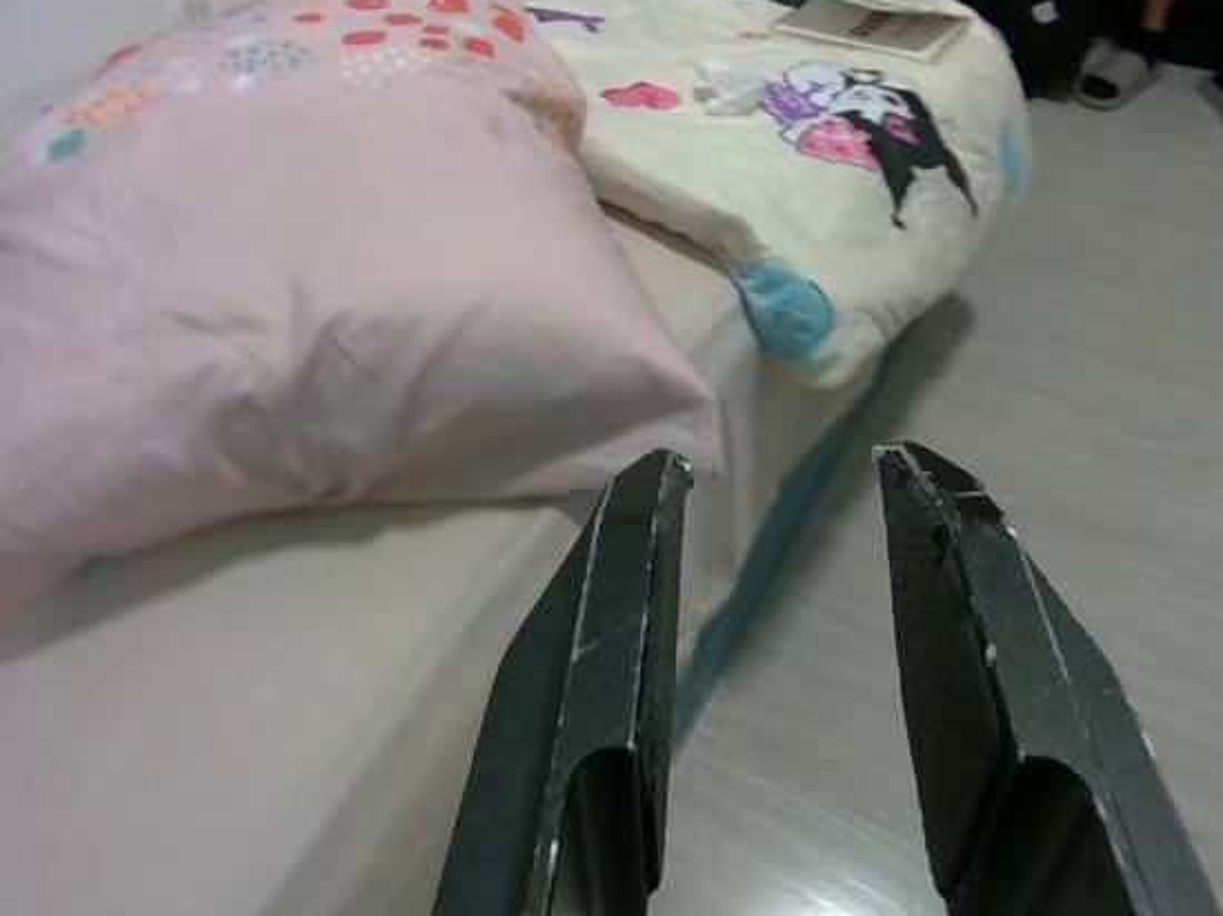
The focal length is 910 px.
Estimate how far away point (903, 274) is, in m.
0.776
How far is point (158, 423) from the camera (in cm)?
46.1
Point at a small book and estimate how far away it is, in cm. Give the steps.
Position in the image: (917, 36)
Opposite edges: (785, 15), (952, 40)
Apparent span = √((952 - 785)² + (40 - 15)²) = 169 px
Physical span ≈ 20.3 cm
Depth = focal length × physical span / apparent span = 910 × 20.3 / 169 = 109.3 cm
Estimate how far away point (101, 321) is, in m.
0.470
